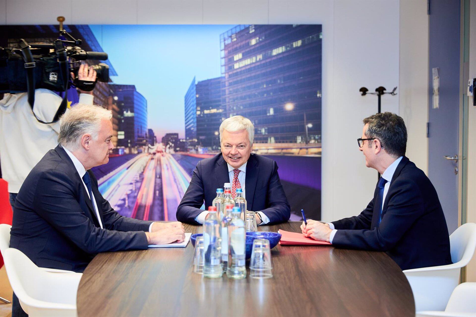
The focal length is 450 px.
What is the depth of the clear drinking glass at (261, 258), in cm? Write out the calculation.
Opposite edges: (261, 238), (261, 278)
Physical size ≈ 14.5 cm
Size in the image = 278 − 238 = 40 px
Depth = focal length × physical size / size in the image = 450 × 14.5 / 40 = 163.1 cm
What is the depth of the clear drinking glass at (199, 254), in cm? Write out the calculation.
Opposite edges: (200, 234), (200, 274)
Physical size ≈ 14.7 cm
Size in the image = 274 − 234 = 40 px
Depth = focal length × physical size / size in the image = 450 × 14.7 / 40 = 165.4 cm
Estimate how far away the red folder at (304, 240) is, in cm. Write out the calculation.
Opposite edges: (279, 233), (330, 243)
Physical size ≈ 24.5 cm
Size in the image = √((330 − 279)² + (243 − 233)²) = 52 px
Depth = focal length × physical size / size in the image = 450 × 24.5 / 52 = 212.0 cm
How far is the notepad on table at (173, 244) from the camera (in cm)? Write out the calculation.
Opposite edges: (149, 247), (191, 233)
Physical size ≈ 20.5 cm
Size in the image = √((191 − 149)² + (247 − 233)²) = 44 px
Depth = focal length × physical size / size in the image = 450 × 20.5 / 44 = 209.7 cm
